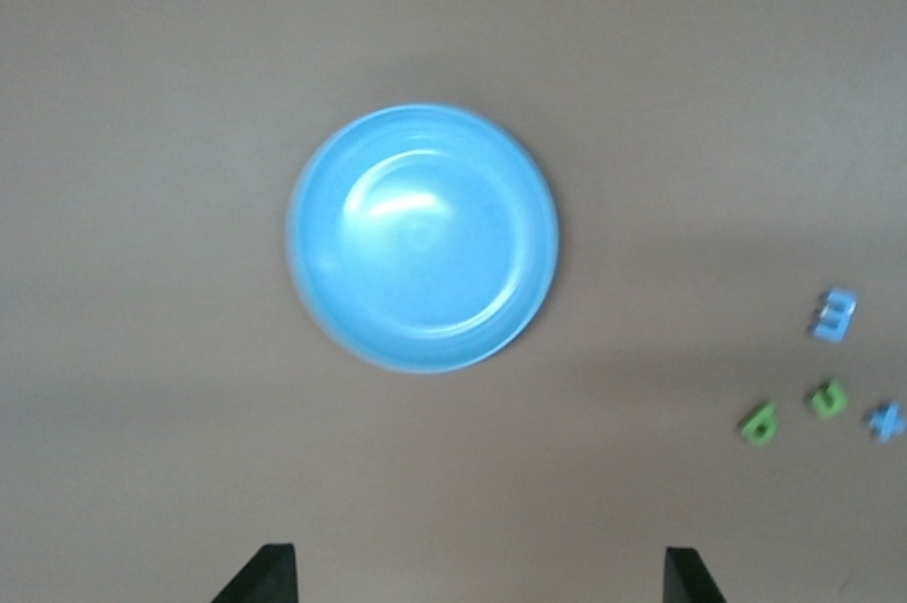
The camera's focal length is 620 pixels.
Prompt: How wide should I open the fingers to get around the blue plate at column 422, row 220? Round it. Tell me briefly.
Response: Looks like 20 centimeters.

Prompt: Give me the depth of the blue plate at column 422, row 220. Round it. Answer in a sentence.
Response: The depth is 48 centimeters.

